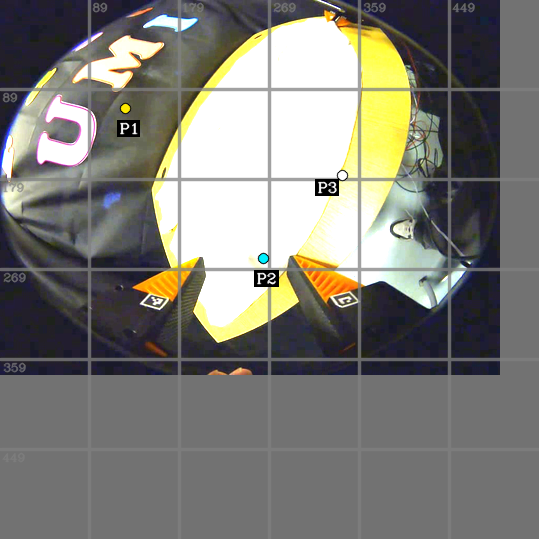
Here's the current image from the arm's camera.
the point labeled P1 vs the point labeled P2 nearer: The point labeled P2.
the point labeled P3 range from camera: 4.9 in.
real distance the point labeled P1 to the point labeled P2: 28.3 in.
